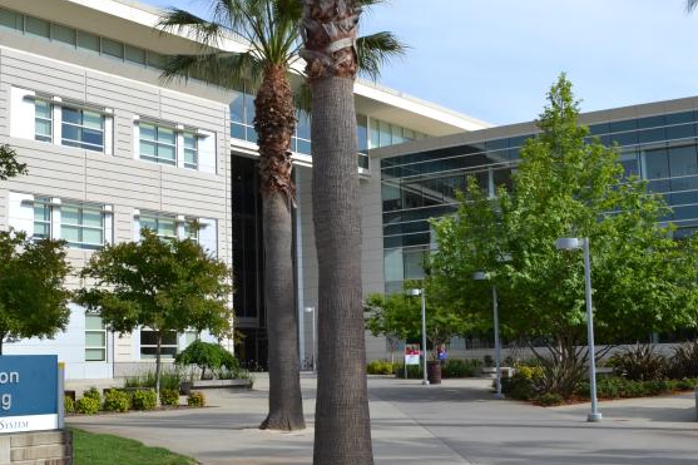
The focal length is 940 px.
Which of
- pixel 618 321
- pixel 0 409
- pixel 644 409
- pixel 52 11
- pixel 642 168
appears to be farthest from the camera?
pixel 642 168

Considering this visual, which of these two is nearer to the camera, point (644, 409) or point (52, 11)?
point (644, 409)

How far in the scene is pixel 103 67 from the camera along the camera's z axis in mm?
39264

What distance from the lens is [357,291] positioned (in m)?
11.2

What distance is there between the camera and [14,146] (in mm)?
34731

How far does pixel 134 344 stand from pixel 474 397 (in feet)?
49.8

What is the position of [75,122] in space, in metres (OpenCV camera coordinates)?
(-11.13, -4.51, 37.60)

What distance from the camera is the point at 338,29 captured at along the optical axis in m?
11.6

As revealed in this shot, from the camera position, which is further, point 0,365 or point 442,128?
point 442,128

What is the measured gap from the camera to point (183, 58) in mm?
21957

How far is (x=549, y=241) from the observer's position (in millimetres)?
28259

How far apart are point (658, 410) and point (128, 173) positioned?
23664 millimetres

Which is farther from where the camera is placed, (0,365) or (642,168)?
(642,168)

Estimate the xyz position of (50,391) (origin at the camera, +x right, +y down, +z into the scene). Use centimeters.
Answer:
(-388, 208, 1195)

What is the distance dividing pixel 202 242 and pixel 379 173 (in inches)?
967

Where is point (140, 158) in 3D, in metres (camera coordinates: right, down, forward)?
(-9.02, -3.22, 40.27)

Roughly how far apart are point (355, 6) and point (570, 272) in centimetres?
1749

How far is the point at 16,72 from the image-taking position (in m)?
35.3

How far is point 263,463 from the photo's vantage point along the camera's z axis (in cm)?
1391

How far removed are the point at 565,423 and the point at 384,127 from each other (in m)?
47.5

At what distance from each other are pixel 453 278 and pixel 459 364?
1955 centimetres

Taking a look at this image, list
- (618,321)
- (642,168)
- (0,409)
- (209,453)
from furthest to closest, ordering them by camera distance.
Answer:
(642,168)
(618,321)
(209,453)
(0,409)

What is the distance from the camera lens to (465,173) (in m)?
61.9
